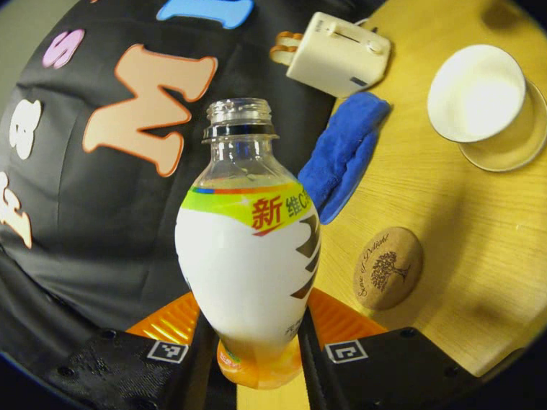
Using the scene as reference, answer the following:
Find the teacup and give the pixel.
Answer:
(476, 92)

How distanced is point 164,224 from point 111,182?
0.190m

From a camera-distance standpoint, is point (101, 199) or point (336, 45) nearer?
point (336, 45)

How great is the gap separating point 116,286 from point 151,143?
0.494 m

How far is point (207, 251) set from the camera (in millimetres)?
75

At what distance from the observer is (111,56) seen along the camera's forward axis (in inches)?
15.28

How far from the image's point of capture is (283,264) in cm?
7.8

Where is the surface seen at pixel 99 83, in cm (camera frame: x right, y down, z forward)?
(-46.7, -36.1, 40.4)

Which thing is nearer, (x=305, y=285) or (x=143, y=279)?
(x=305, y=285)

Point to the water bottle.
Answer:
(247, 264)

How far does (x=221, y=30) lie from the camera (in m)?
0.455

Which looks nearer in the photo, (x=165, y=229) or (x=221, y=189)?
(x=221, y=189)

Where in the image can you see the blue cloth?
[344, 154]

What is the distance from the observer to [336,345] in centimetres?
7.0

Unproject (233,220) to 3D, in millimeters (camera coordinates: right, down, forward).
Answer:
(-13, 6, 73)

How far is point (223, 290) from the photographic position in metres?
0.079

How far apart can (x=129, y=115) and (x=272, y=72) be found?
16.33 inches

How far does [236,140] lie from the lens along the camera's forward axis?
3.25 inches

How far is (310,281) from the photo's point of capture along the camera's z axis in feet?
0.291

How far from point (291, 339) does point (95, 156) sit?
0.627 metres

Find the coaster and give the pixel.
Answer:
[388,267]
